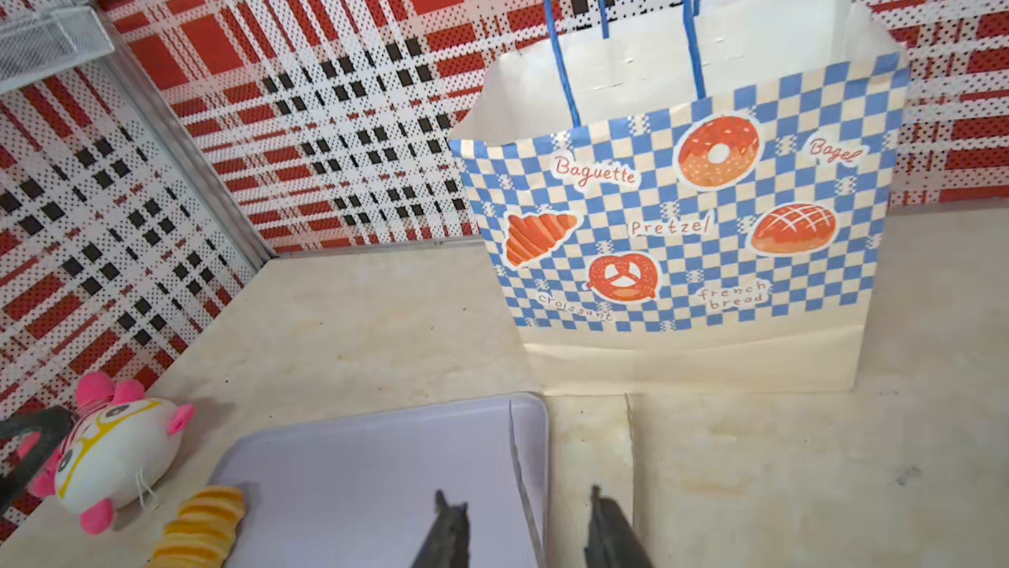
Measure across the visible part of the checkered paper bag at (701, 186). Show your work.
Actual span: about 27.5 cm
Edges: (462, 167), (887, 202)
Span in pixels = sqrt((887 - 462)^2 + (202 - 167)^2) = 426 px
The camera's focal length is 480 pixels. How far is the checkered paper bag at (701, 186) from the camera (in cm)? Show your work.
Distance from the camera = focal length * actual span / span in pixels = 480 * 27.5 / 426 = 31.0 cm
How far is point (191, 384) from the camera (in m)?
0.681
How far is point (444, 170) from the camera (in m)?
0.754
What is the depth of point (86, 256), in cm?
69.5
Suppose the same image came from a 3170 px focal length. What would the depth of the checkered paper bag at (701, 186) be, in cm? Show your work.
Distance from the camera = focal length * actual span / span in pixels = 3170 * 27.5 / 426 = 204.6 cm
